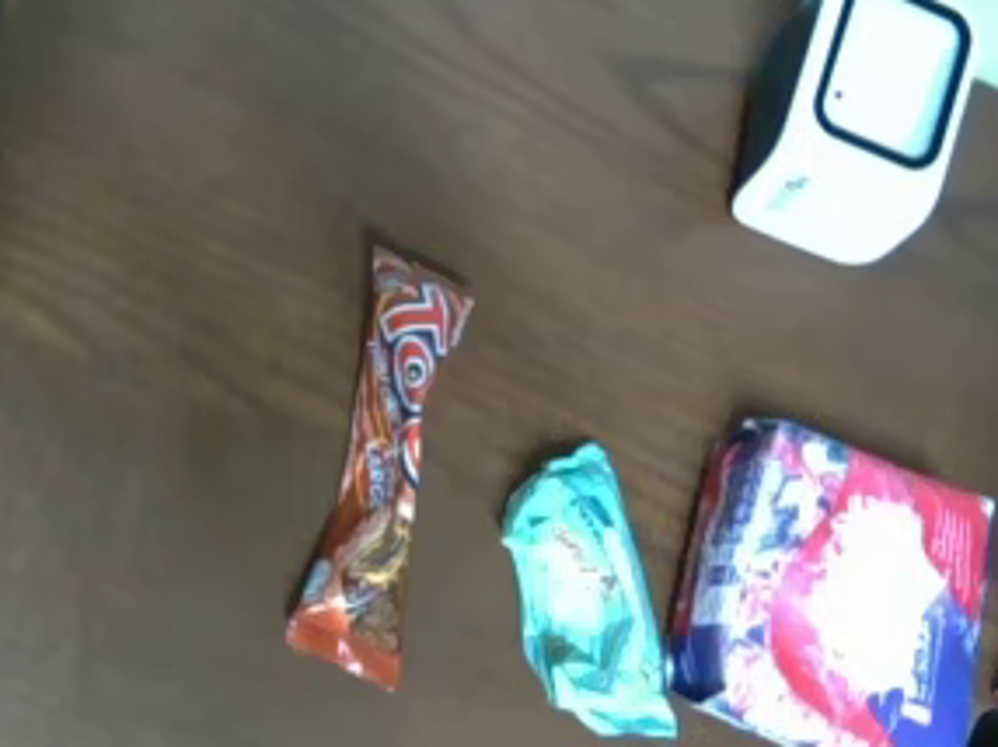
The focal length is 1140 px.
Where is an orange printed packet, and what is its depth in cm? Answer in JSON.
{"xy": [343, 630], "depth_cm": 44.3}
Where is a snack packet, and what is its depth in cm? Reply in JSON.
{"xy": [584, 591], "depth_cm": 46.4}
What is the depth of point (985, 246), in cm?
61.8
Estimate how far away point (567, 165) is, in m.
0.561
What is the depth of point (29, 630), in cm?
42.6
